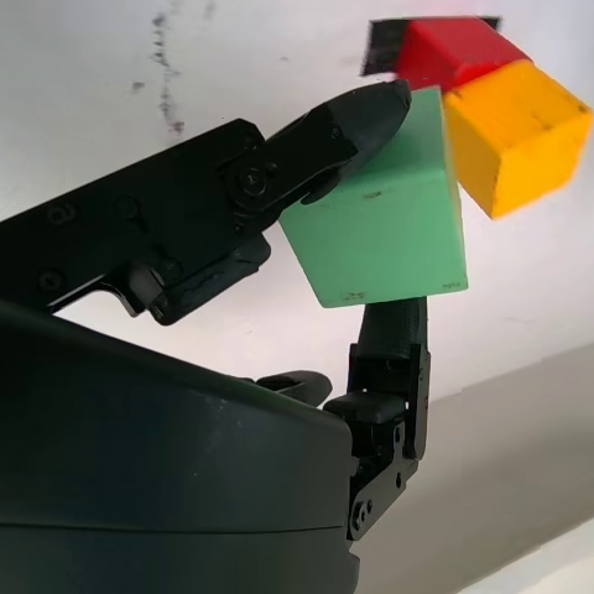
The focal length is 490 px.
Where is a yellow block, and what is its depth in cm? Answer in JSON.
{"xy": [519, 129], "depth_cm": 21.2}
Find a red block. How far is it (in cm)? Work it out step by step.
Position in the image: (447, 52)
Edge pixels: (400, 54), (525, 54)
Size in the image = 525 − 400 = 125 px
Actual size ≈ 6.3 cm
Distance from the camera = focal length × actual size ÷ size in the image = 490 × 6.3 ÷ 125 = 24.7 cm
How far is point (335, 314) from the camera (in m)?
0.458
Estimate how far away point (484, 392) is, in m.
0.883
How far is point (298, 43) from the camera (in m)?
0.238
